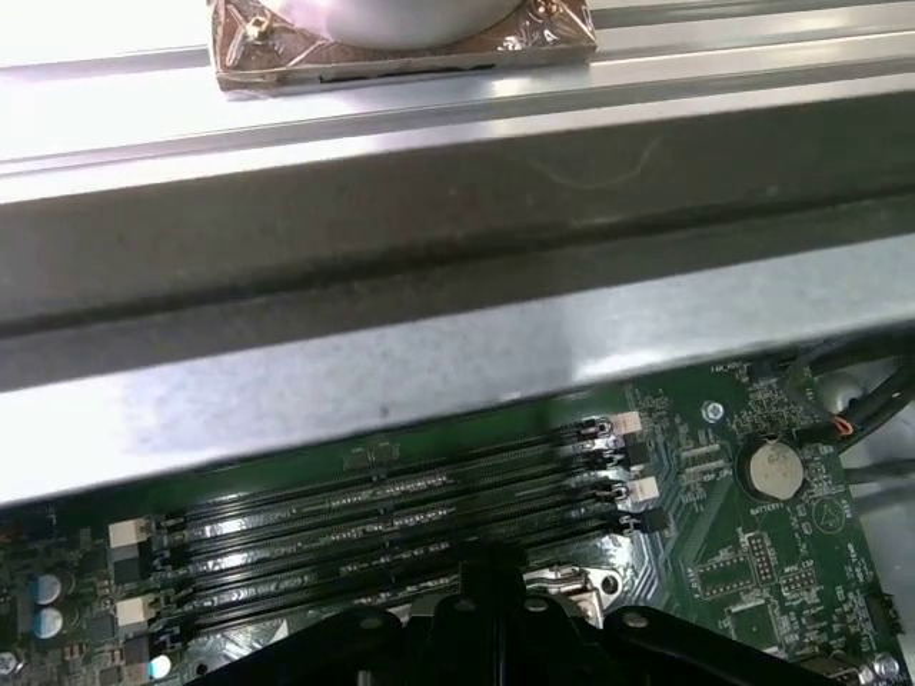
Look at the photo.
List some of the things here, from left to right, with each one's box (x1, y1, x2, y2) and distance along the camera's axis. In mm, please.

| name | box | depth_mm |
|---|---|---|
| green circuit board | [0, 362, 902, 686] | 162 |
| silver metal beam | [0, 236, 915, 504] | 35 |
| white rounded object | [31, 573, 63, 606] | 158 |
| white rounded object | [33, 607, 64, 639] | 156 |
| black memory slot | [160, 502, 585, 626] | 179 |
| black memory slot | [169, 449, 576, 556] | 172 |
| black memory slot | [170, 423, 595, 525] | 192 |
| black memory slot | [180, 473, 590, 590] | 180 |
| black memory slot | [190, 517, 606, 636] | 176 |
| brown square base | [210, 0, 596, 91] | 220 |
| white rounded object | [749, 442, 805, 500] | 194 |
| black cable | [809, 327, 915, 377] | 232 |
| black cable | [836, 384, 915, 453] | 218 |
| black cable | [841, 359, 915, 426] | 222 |
| black cable | [845, 459, 915, 484] | 223 |

